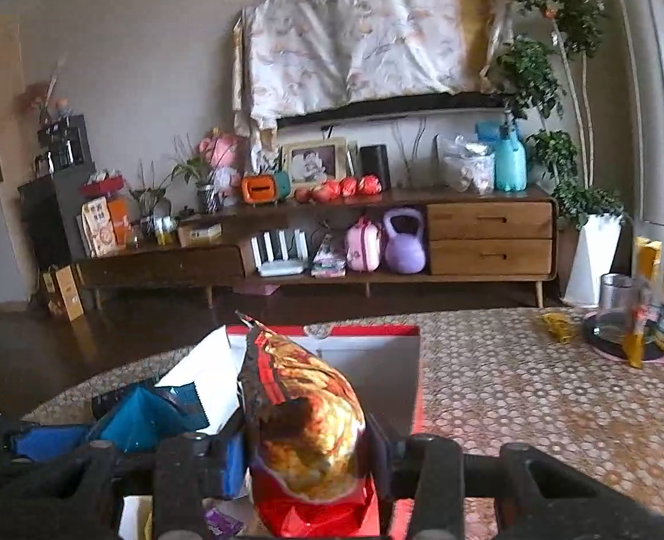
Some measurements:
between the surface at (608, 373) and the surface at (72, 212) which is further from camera The surface at (72, 212).
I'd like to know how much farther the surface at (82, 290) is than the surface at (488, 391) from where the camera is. 1874 millimeters.
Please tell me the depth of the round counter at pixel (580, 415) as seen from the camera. 373 millimeters.
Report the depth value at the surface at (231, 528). 293 millimeters.
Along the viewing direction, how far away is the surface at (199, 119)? 2104 millimeters.
